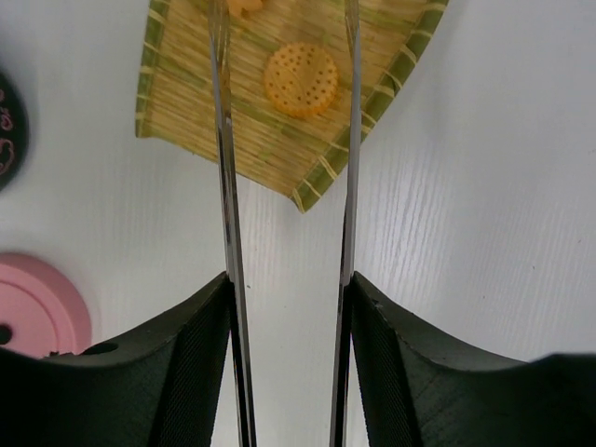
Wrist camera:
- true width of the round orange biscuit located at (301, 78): 47 mm
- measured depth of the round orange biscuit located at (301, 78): 230 mm
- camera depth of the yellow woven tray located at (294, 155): 240 mm
